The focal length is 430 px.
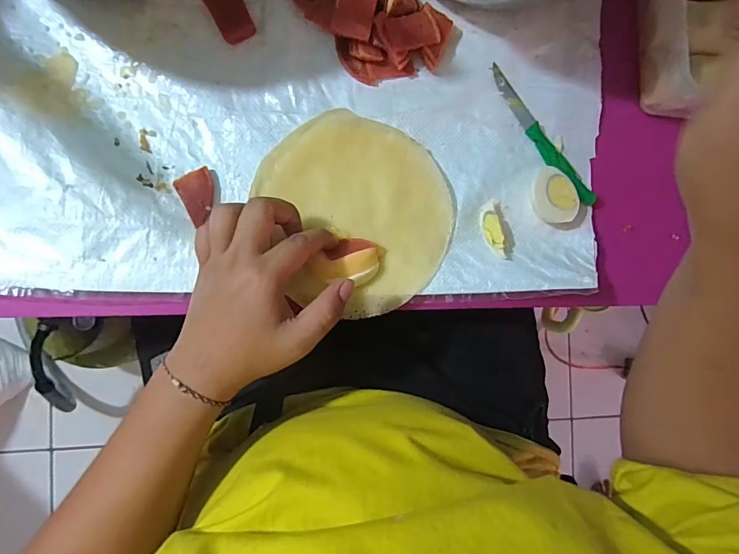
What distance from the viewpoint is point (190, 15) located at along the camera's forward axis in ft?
1.195

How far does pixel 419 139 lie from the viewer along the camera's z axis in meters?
0.379

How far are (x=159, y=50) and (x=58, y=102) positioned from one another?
0.089m

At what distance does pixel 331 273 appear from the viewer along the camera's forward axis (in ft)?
1.174

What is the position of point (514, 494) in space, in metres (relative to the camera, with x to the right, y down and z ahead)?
(0.091, 0.135, 0.259)

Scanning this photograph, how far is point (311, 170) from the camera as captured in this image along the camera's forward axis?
37.2 cm

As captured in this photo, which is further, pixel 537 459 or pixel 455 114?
pixel 537 459

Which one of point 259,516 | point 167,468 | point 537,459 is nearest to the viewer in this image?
point 259,516

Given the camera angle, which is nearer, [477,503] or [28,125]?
[477,503]

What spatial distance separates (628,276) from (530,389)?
0.473 feet

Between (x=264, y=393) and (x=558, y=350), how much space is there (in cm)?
86.7

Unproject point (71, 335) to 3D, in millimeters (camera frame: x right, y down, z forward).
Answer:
(-503, 100, 768)

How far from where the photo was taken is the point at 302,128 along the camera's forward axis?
370mm

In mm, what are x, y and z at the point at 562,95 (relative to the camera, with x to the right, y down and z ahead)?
(177, -166, 379)

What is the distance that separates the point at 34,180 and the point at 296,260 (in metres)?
0.214

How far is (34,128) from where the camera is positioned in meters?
0.351

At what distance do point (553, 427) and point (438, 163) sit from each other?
0.940 metres

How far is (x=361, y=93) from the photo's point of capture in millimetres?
375

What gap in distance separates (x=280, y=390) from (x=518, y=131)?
328mm

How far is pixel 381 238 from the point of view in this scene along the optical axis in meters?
0.377

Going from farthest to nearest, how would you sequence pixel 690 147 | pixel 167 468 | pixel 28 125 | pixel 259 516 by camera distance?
1. pixel 28 125
2. pixel 167 468
3. pixel 259 516
4. pixel 690 147

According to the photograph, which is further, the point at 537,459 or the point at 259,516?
the point at 537,459

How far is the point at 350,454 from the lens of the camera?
0.302 m
